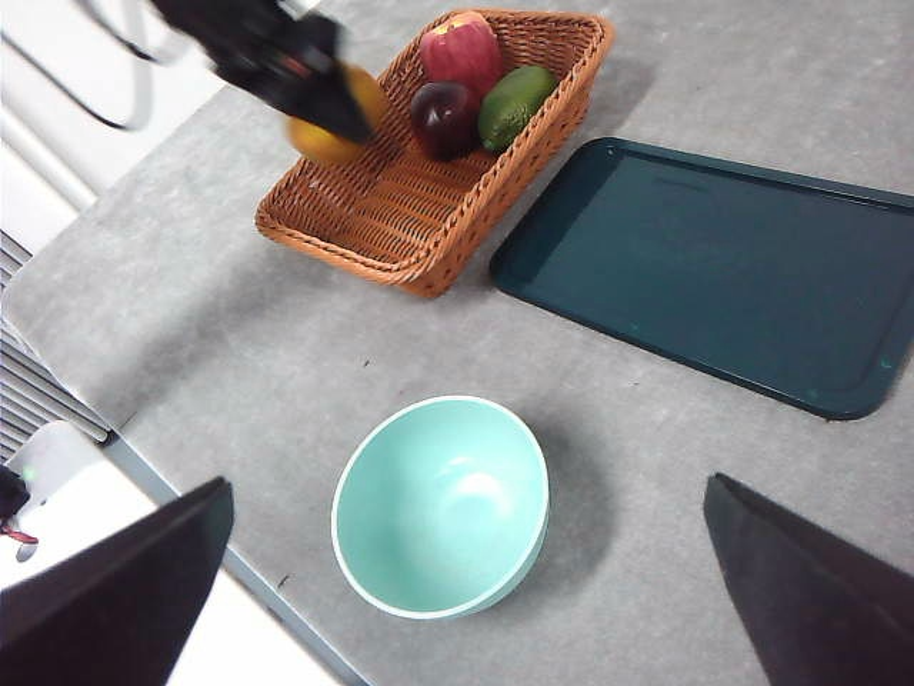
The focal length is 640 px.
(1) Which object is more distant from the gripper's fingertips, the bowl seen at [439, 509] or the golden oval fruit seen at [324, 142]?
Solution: The golden oval fruit.
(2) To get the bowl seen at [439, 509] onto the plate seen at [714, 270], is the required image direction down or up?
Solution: Up.
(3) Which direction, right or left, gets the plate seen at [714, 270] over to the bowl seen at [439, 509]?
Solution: Left.
